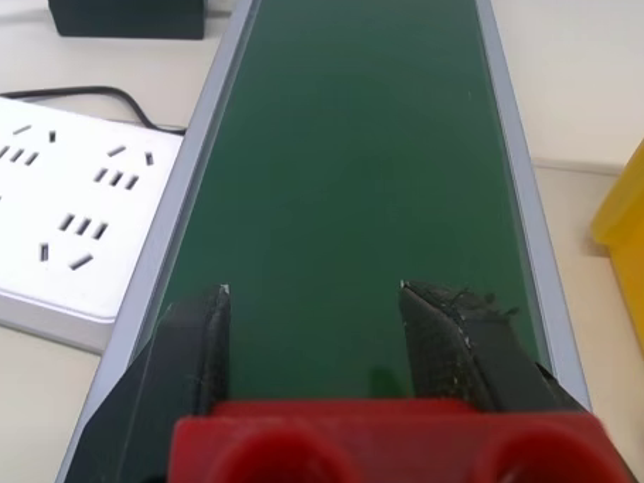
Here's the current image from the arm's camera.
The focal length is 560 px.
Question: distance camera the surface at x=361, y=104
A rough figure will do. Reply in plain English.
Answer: About 20 centimetres.

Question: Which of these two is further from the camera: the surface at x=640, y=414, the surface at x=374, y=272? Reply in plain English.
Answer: The farther one is the surface at x=640, y=414.

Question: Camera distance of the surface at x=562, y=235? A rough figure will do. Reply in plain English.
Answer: Roughly 24 centimetres from the viewpoint.

